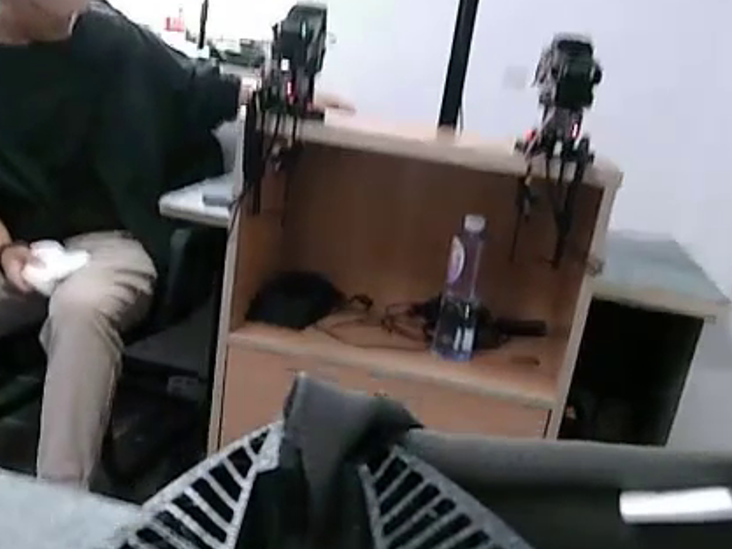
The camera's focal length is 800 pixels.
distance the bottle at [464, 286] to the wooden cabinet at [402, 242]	0.17 m
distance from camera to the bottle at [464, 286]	1.22 m
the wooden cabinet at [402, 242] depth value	1.34 m
